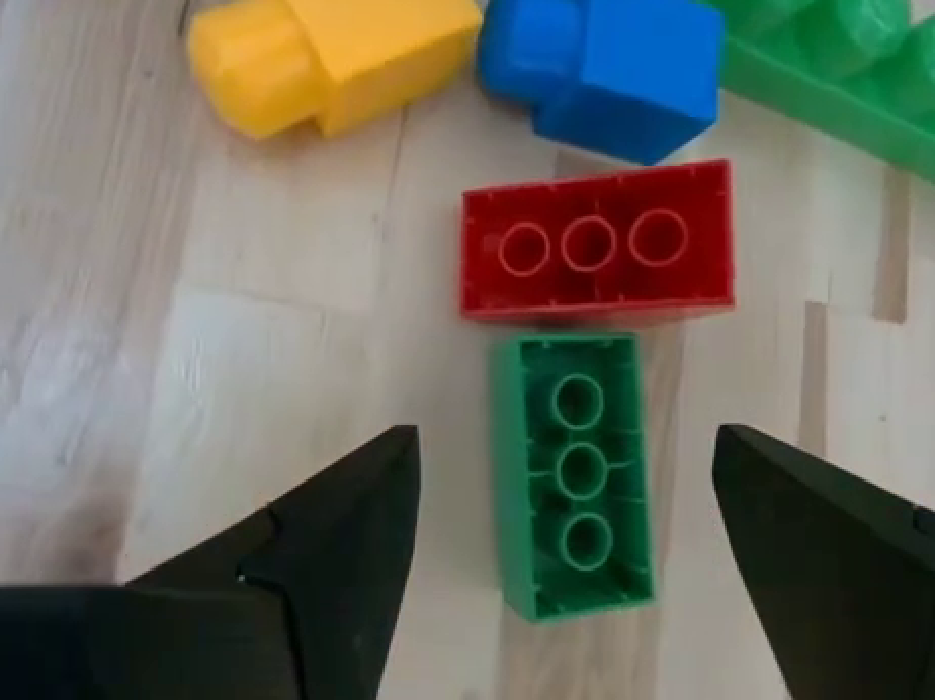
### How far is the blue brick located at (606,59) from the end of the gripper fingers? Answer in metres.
~0.10 metres

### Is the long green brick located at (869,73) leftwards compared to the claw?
No

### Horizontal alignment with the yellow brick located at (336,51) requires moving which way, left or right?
Left

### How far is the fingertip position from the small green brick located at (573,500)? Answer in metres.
~0.05 metres

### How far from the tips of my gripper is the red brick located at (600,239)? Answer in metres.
~0.06 metres

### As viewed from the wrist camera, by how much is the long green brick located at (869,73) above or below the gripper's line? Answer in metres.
Up 0.06 metres

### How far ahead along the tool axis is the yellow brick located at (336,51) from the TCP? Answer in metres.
~0.05 metres

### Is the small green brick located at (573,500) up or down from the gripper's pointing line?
Down

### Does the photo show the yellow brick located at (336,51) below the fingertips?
No

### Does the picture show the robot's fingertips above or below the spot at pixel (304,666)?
Above

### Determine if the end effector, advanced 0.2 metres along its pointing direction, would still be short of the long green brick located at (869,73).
No

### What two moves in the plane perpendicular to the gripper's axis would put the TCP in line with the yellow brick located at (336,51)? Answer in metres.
Left 0.05 metres and up 0.07 metres

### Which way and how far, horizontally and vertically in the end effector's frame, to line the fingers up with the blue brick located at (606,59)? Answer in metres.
Right 0.01 metres and up 0.07 metres

